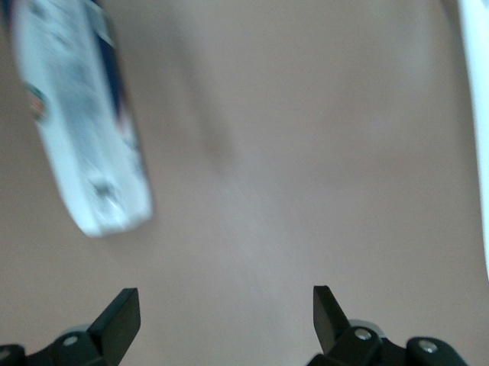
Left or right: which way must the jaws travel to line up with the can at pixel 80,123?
left
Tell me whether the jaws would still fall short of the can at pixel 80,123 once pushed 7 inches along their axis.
no
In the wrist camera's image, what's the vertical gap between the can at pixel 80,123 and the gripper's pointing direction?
up by 4.0 inches
